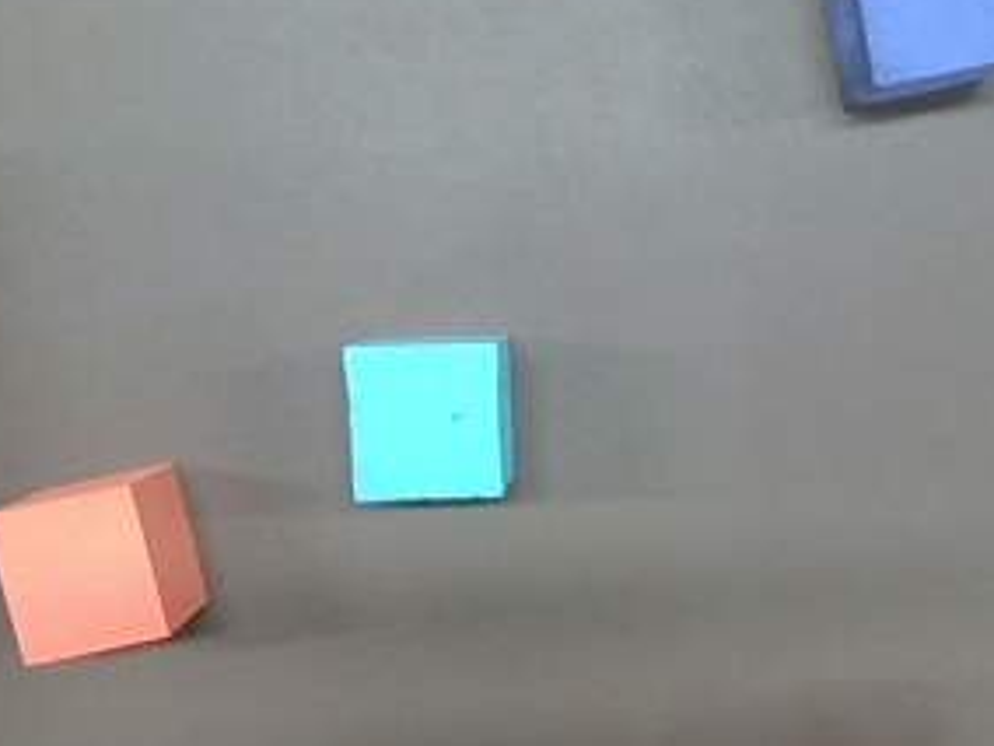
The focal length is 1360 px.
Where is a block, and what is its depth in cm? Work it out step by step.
Location: (99, 572)
Endpoints: (3, 588), (194, 542)
Span in pixels = √((194 − 3)² + (588 − 542)²) = 196 px
Actual span ≈ 7.8 cm
Depth = focal length × actual span / span in pixels = 1360 × 7.8 / 196 = 54.1 cm
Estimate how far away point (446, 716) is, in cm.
59.9
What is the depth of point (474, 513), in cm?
58.3
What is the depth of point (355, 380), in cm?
51.0
